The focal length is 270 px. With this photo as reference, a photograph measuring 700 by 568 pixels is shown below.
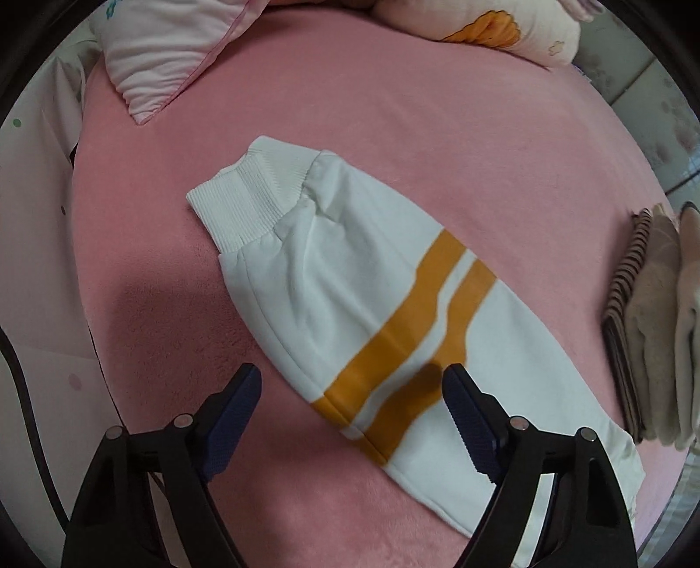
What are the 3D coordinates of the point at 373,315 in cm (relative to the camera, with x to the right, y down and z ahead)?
(1.2, 0.9, 12.9)

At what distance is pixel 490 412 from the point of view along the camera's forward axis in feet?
0.244

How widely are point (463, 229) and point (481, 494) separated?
0.563 ft

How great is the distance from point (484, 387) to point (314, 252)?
4.73 inches

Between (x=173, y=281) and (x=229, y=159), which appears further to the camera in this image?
(x=229, y=159)

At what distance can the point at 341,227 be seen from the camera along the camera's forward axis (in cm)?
13.9

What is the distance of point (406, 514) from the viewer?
0.116 meters

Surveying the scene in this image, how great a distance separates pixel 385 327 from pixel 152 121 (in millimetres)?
257

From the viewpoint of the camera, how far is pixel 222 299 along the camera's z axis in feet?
0.429

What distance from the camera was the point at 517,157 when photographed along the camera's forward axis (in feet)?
0.647

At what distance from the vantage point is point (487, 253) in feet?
0.529

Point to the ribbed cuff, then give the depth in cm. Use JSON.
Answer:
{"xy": [245, 206], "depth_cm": 13.8}

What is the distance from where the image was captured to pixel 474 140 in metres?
0.190

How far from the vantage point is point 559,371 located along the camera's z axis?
145 mm

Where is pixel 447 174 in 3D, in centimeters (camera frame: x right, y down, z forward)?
(7.2, -8.9, 17.2)

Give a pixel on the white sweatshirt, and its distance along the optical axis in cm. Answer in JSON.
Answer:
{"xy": [350, 280], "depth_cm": 13.2}

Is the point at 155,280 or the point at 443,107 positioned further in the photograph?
the point at 443,107

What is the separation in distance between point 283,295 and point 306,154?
0.299 feet

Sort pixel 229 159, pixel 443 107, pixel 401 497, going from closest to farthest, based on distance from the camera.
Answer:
pixel 401 497 → pixel 229 159 → pixel 443 107
